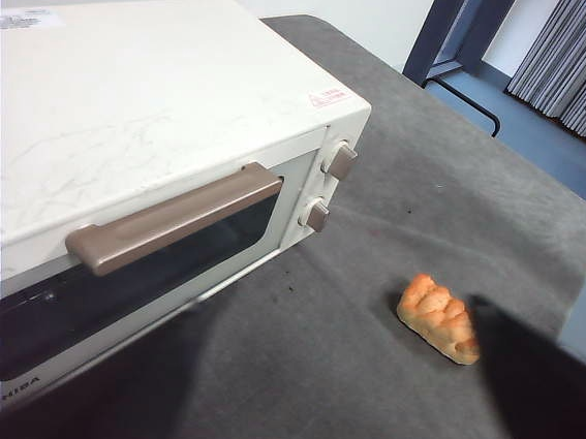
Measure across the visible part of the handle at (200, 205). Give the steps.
Physical size ≈ 13.3 cm
Endpoints: (76, 258), (274, 174)
Apparent size = √((274 - 76)² + (258 - 174)²) = 215 px
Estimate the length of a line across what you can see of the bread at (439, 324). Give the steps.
Physical size ≈ 6.0 cm
Endpoints: (426, 342), (460, 299)
Apparent size = √((460 - 426)² + (342 - 299)²) = 55 px
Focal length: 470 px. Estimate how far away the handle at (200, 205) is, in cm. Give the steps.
Distance = focal length × physical size / apparent size = 470 × 13.3 / 215 = 29.1 cm
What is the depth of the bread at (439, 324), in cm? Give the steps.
Distance = focal length × physical size / apparent size = 470 × 6.0 / 55 = 51.3 cm
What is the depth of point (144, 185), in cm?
26.5
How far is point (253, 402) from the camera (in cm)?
40.3
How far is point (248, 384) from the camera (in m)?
0.413
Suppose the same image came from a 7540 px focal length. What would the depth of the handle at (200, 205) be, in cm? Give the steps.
Distance = focal length × physical size / apparent size = 7540 × 13.3 / 215 = 466.4 cm
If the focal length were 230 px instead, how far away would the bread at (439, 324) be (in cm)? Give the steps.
Distance = focal length × physical size / apparent size = 230 × 6.0 / 55 = 25.1 cm
